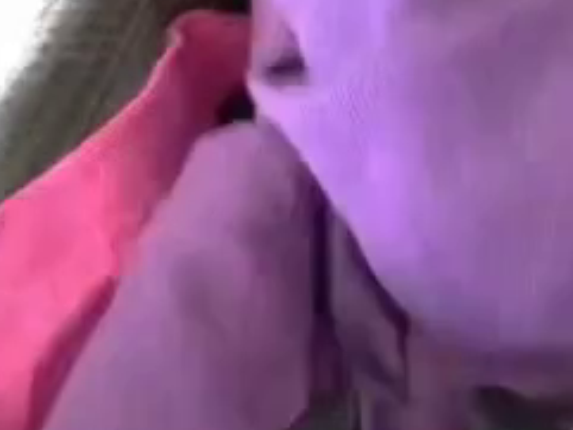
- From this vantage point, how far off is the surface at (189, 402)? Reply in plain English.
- From the look of it, the surface at (189, 402) is 10.2 cm from the camera.
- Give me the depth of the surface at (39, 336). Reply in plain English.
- The depth of the surface at (39, 336) is 11.2 cm.
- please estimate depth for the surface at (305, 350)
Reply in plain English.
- The depth at the surface at (305, 350) is 10.8 cm.
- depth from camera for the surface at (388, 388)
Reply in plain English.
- The surface at (388, 388) is at a depth of 10.2 cm.
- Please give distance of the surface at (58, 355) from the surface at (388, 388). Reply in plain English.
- The surface at (58, 355) and the surface at (388, 388) sit about 4.8 cm from each other.
